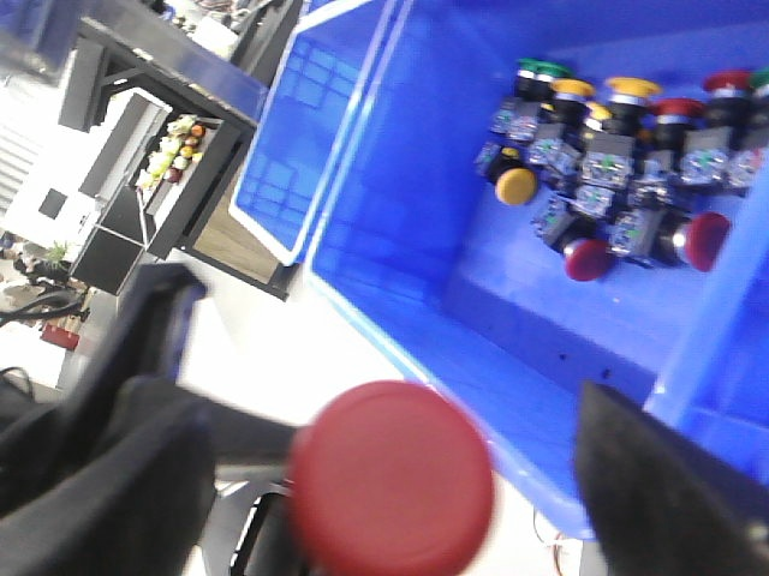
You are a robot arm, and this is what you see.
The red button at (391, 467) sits 0.9 in from the gripper's fingertips.
